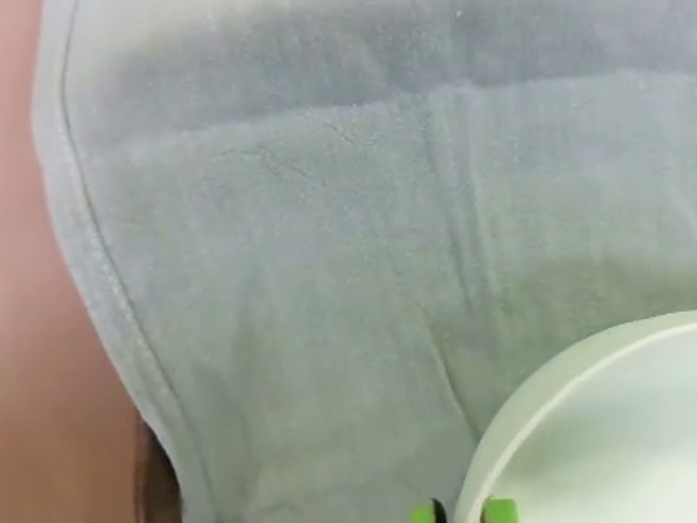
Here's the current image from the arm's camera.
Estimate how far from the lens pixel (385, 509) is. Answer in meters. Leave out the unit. 0.182
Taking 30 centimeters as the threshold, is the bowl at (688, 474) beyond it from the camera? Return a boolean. False
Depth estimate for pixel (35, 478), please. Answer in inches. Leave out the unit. 7.0
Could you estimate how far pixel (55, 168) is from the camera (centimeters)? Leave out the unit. 16.0
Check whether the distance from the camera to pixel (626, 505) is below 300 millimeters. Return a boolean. True
